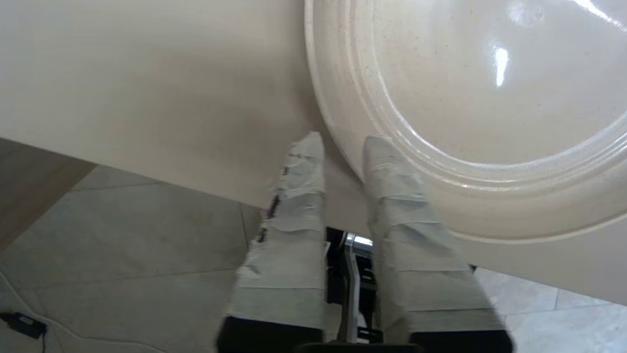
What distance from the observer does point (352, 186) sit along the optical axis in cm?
19.7

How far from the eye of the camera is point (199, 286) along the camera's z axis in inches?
52.76

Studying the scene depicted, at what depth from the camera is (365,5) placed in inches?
6.46

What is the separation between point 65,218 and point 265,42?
1.300m

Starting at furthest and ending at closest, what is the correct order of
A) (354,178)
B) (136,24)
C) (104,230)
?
(104,230)
(354,178)
(136,24)

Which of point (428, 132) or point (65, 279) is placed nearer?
point (428, 132)

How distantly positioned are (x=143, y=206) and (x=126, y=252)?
0.182 meters

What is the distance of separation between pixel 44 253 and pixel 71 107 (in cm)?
135.4

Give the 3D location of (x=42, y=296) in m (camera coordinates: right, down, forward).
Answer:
(-0.922, 0.409, 1.336)

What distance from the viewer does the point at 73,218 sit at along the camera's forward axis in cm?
122.4

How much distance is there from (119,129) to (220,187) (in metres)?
0.054

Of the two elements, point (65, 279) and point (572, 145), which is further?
point (65, 279)

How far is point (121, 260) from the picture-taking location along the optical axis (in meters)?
1.288

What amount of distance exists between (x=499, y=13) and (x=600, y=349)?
74.12 inches

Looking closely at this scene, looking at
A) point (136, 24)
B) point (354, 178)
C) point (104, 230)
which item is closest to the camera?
point (136, 24)

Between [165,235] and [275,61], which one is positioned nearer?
[275,61]

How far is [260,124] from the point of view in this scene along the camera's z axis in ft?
0.620

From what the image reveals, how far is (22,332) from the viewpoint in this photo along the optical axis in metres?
1.352

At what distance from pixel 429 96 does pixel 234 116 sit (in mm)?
90

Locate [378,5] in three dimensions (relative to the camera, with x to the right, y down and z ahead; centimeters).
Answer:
(2.7, -7.1, 16.5)

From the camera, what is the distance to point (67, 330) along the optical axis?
1.398 meters

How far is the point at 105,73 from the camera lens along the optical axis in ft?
0.575

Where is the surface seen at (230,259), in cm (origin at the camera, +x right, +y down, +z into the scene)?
(-27.3, 27.3, 130.7)
